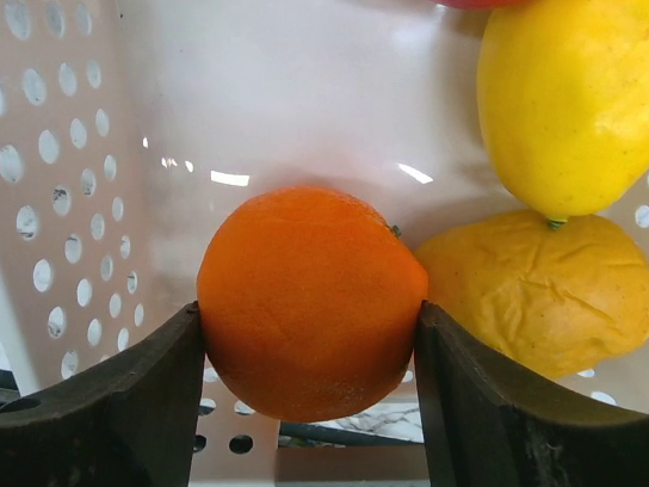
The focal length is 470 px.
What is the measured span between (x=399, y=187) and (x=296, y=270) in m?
0.078

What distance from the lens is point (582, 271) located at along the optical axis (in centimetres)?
14.7

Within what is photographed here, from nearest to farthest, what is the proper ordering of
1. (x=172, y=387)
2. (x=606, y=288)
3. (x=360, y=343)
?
(x=172, y=387)
(x=360, y=343)
(x=606, y=288)

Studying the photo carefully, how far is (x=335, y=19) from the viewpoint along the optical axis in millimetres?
160

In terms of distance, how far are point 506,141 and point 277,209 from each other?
0.242 feet

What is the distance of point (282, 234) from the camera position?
0.416 feet

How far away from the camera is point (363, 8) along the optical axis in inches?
6.24

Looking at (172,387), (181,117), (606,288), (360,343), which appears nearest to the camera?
(172,387)

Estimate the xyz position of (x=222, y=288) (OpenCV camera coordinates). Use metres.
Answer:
(-0.027, 0.012, 0.126)

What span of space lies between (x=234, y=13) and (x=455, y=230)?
10.7cm

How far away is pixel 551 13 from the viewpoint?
0.122 m

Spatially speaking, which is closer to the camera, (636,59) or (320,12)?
(636,59)

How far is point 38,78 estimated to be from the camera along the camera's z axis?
11.8cm

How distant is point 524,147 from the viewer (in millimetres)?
139

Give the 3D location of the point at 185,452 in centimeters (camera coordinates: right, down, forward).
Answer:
(-3.3, 4.9, 11.0)

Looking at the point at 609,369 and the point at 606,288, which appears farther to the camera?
the point at 609,369

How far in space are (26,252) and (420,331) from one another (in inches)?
4.09

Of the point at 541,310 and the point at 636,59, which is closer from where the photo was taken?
the point at 636,59

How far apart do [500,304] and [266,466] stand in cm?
9.0

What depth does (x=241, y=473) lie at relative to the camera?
5.58 inches

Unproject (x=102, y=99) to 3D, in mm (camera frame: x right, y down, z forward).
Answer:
(-70, -45, 150)

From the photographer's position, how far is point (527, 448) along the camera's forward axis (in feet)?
0.193

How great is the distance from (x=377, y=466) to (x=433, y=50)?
0.141 m
